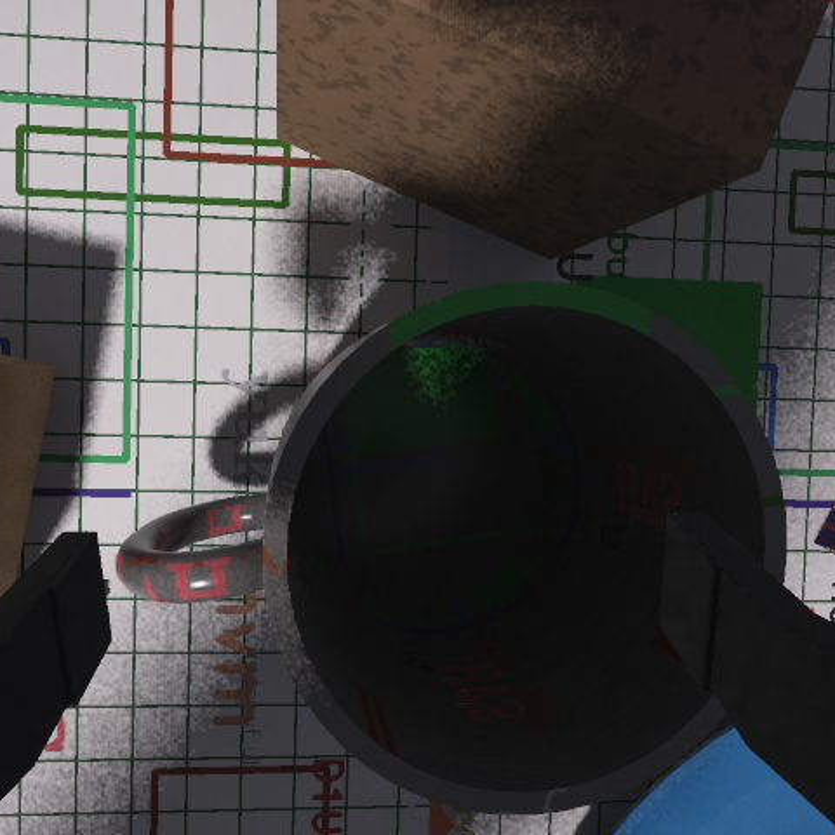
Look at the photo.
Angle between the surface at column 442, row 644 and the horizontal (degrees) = 88 degrees
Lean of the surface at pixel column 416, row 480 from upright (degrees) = 90 degrees
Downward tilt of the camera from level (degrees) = 80 degrees
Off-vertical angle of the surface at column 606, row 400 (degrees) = 1 degree
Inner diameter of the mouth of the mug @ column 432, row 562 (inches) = 3.4 inches
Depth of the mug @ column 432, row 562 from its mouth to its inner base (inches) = 4.6 inches
